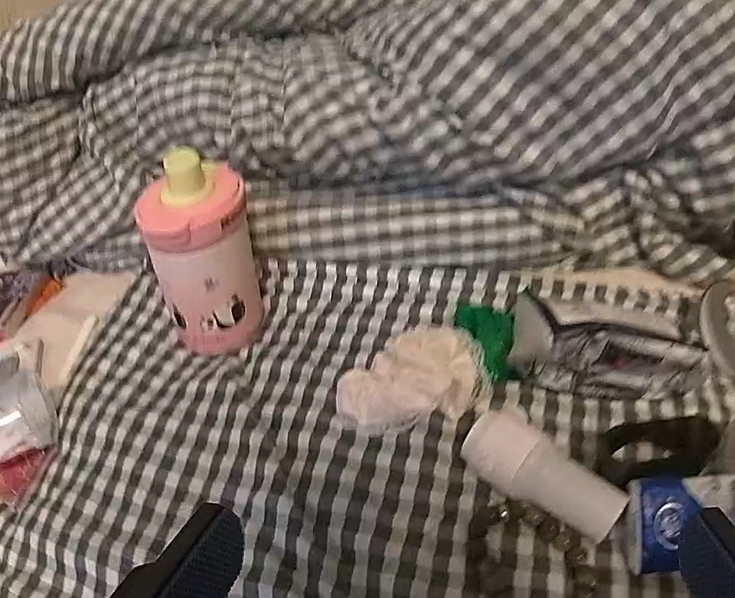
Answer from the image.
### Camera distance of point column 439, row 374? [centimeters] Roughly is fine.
about 32 cm

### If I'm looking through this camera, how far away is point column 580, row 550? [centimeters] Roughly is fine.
about 25 cm

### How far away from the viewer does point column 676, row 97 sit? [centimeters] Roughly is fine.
about 33 cm

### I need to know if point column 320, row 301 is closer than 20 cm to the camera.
no

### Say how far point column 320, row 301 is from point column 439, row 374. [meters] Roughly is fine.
about 0.17 m

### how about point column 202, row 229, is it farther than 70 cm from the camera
no

